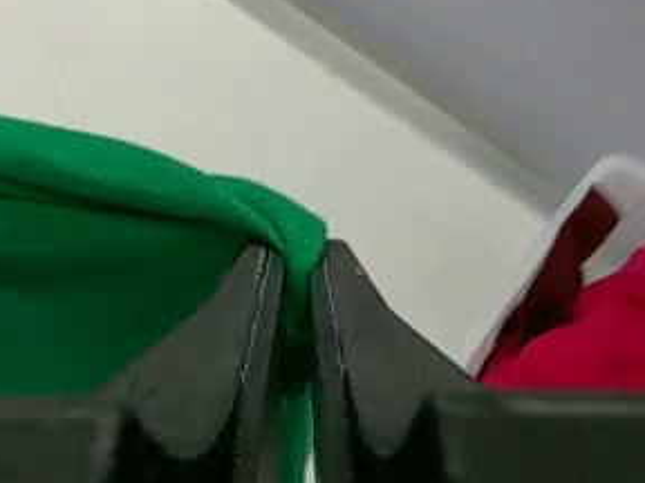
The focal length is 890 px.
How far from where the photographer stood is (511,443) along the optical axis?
3.8cm

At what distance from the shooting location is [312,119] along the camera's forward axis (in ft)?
2.77

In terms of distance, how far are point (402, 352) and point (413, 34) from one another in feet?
2.64

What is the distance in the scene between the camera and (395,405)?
3.09 inches

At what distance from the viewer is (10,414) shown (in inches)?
1.49

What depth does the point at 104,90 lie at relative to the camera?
0.79 metres

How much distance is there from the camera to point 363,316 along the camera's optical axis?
10.6 centimetres

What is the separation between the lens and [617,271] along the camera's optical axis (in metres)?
0.83

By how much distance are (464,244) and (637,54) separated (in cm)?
22.5

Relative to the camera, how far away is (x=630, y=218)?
80.8cm

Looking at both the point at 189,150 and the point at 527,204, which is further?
the point at 527,204

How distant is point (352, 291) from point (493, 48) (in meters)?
0.75

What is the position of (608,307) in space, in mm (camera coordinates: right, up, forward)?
(227, -51, 721)

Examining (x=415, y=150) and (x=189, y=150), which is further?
(x=415, y=150)

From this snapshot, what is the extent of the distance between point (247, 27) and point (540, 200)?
1.114 feet

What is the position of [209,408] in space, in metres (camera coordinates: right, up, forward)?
(-0.010, -0.014, 0.079)

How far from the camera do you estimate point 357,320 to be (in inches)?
4.10

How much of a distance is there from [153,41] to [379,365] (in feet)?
2.59

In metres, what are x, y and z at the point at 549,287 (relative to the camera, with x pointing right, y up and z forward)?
(0.178, -0.034, 0.707)

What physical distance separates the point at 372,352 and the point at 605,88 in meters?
0.75
